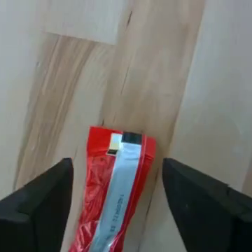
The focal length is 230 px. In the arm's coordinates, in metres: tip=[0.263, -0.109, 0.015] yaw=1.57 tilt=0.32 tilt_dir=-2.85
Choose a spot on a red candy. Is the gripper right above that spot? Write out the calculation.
Red candy: pixel (113, 189)
Going straight down, the gripper lands at: (118, 166)
Offset right in the picture ≈ -0.003 m
Offset up in the picture ≈ -0.011 m
Picture right, in the arm's axes = (cos(yaw), sin(yaw)) = (cos(1.57), sin(1.57)) = (0.001, 1.000)
Picture up, in the arm's axes = (-sin(yaw), cos(yaw)) = (-1.000, 0.001)
Move = offset right × picture right + offset up × picture up = -0.003 × (0.001, 1.000) + (-0.011) × (-1.000, 0.001) = (0.011, -0.003) m
Target = tip + move = (0.263, -0.109) + (0.011, -0.003) = (0.274, -0.112) m
Length of the move = √(0.011² + (-0.003)²) = 0.011 m
Lined up (within 0.02 m)? 0.011 < 0.02, so yes
